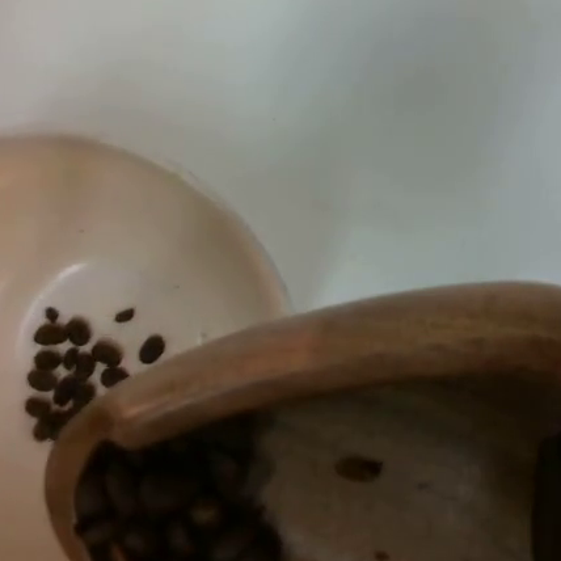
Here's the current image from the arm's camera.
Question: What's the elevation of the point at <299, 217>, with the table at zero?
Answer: Approximately 0.0 cm.

